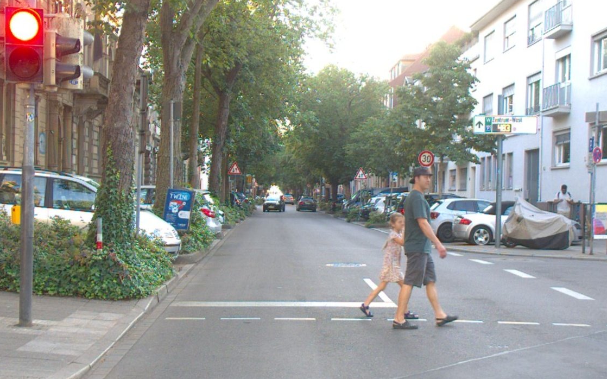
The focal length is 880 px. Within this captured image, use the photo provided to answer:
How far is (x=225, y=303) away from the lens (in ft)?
39.3

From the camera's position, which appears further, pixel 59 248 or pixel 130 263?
pixel 59 248

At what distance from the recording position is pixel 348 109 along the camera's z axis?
2663 inches

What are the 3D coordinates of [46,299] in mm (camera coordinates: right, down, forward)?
(-3274, 1341, 11089)

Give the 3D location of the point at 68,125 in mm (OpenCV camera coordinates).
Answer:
(-9176, -2396, 34091)

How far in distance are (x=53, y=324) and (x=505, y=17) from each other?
1542 inches

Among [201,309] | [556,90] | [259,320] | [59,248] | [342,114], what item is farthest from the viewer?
[342,114]

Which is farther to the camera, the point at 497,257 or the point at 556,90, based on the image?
the point at 556,90

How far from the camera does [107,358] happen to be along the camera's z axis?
8079 millimetres

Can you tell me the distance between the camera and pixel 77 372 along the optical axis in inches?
283

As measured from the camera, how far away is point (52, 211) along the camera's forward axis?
15.8 meters

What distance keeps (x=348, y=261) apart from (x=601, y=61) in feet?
59.0

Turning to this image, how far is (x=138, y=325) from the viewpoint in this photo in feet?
33.1

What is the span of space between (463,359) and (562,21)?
30.7 m

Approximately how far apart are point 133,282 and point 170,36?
32.8 ft

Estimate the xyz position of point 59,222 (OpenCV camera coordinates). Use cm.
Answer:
(-403, 52, 1445)

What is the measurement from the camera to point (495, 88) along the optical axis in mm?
46352

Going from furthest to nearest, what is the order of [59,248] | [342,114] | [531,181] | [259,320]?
[342,114] → [531,181] → [59,248] → [259,320]

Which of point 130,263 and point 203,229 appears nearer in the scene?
point 130,263

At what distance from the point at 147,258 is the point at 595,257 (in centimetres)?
1296

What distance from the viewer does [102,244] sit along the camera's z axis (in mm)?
11761

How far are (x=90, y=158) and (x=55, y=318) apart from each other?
30331 millimetres

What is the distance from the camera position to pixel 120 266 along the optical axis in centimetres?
1177
